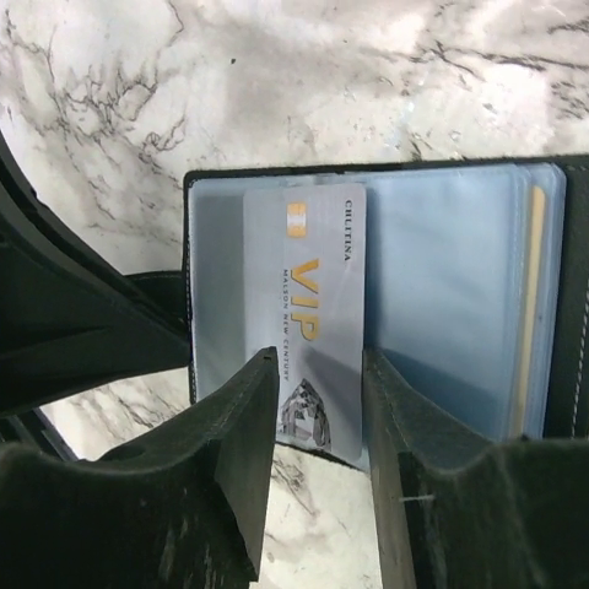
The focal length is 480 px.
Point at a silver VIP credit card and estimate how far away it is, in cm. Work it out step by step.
Position in the image: (303, 232)
Edge pixels: (304, 187), (304, 447)
Size in pixels = 447 − 187 = 260 px
Real size ≈ 8.8 cm
Distance from the camera = focal length × real size / size in pixels = 480 × 8.8 / 260 = 16.2 cm
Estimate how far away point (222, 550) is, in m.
0.08
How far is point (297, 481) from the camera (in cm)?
18.9
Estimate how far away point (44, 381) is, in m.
0.17
